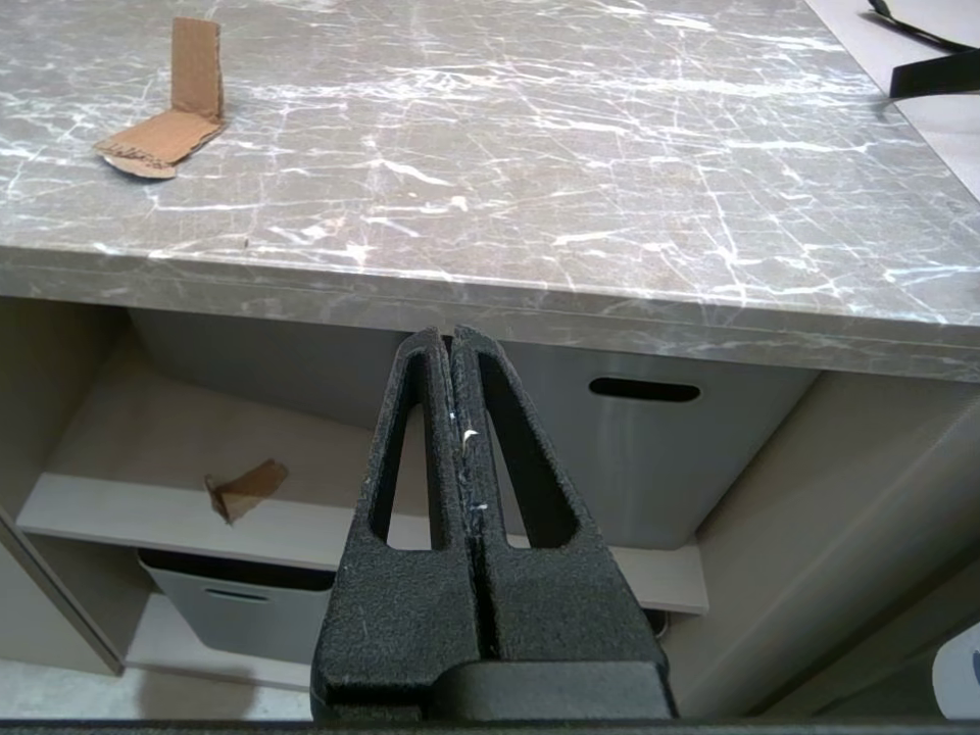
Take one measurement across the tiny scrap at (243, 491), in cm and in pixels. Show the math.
Physical span ≈ 8.4 cm
Edges: (212, 502), (287, 477)
Span in pixels = sqrt((287 - 212)^2 + (502 - 477)^2) = 79 px
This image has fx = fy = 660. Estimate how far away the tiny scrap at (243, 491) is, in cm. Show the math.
Distance from the camera = focal length * physical span / span in pixels = 660 * 8.4 / 79 = 70.2 cm
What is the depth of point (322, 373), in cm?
71.0
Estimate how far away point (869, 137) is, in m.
0.413
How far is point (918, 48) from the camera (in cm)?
51.3
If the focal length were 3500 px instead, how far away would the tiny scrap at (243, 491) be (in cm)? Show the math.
Distance from the camera = focal length * physical span / span in pixels = 3500 * 8.4 / 79 = 372.2 cm
